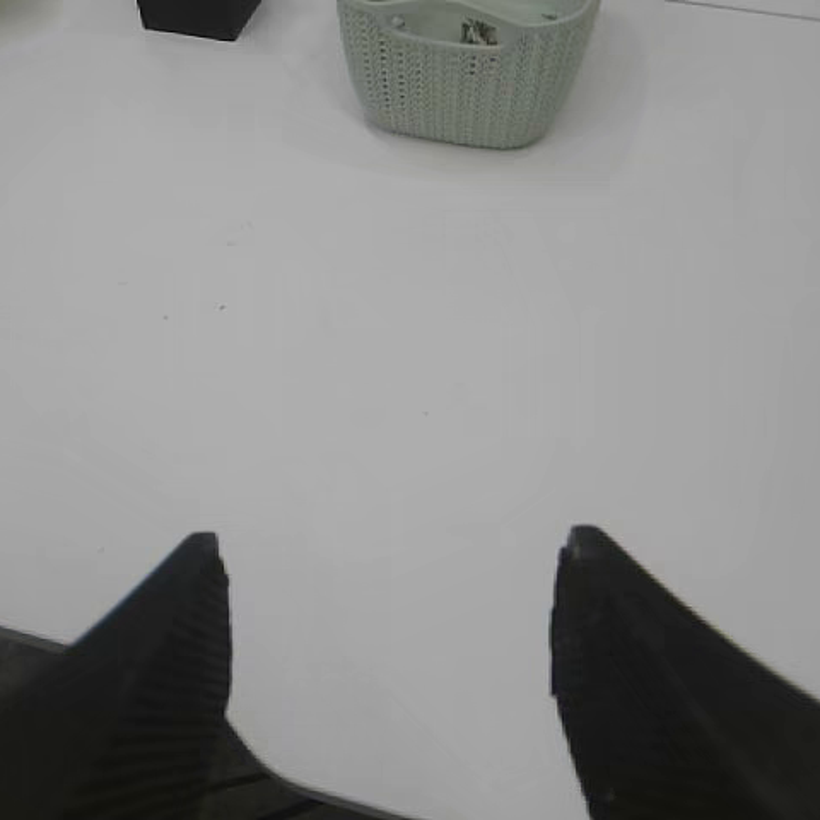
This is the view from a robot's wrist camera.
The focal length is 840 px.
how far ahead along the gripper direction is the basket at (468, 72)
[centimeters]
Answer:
Approx. 40.7 centimeters.
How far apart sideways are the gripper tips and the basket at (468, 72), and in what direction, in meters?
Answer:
0.055 meters to the right, roughly.
